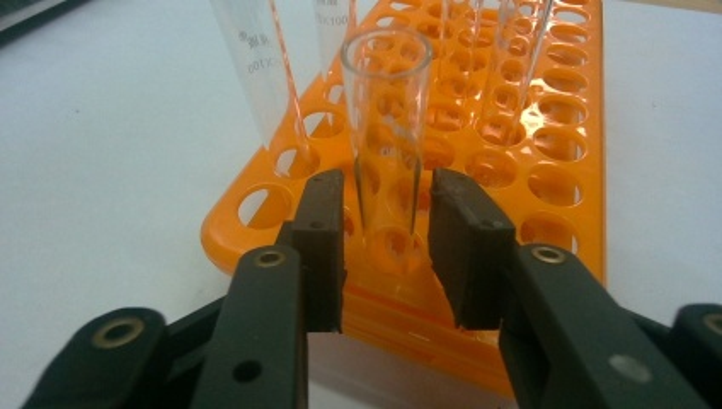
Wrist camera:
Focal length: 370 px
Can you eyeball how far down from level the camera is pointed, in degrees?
53°
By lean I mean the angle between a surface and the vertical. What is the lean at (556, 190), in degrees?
70°
